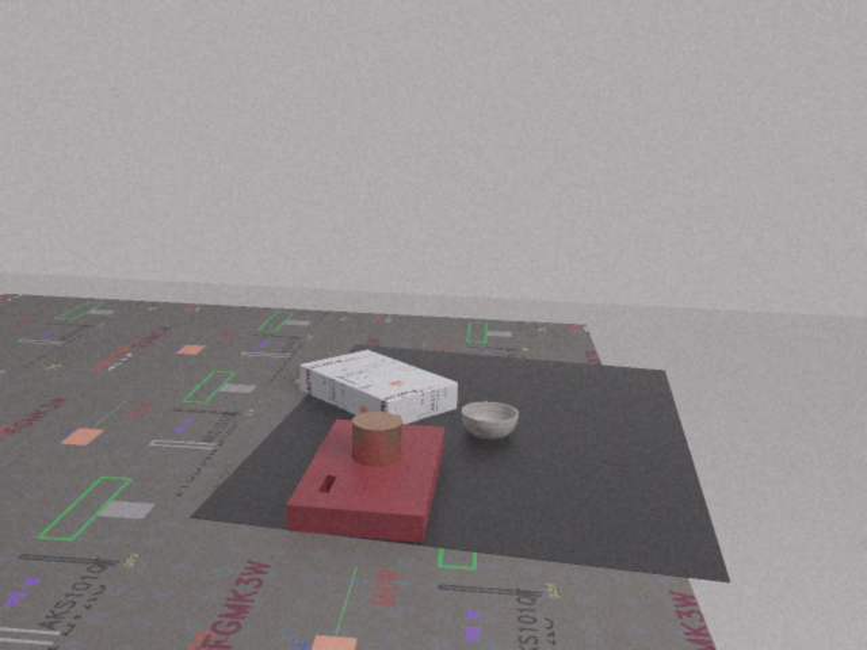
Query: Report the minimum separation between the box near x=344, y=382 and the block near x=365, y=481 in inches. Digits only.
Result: 1.5
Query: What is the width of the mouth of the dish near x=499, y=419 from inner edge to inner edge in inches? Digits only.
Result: 2.3
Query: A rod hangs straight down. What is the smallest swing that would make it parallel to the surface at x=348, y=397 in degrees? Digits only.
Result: 0
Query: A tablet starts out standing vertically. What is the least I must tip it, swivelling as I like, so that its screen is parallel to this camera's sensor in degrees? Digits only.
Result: 15
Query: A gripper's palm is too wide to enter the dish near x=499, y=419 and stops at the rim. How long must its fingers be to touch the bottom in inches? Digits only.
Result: 0.7
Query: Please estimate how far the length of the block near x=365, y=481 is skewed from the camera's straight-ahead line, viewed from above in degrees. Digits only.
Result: 5
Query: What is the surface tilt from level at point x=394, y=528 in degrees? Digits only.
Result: 90
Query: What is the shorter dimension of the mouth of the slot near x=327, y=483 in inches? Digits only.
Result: 0.4
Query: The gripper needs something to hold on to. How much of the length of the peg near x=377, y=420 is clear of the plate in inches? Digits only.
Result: 1.4
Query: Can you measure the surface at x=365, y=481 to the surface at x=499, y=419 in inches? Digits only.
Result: 9.8
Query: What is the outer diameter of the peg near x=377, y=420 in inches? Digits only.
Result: 1.9
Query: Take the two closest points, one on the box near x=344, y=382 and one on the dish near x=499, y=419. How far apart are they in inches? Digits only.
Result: 1.7
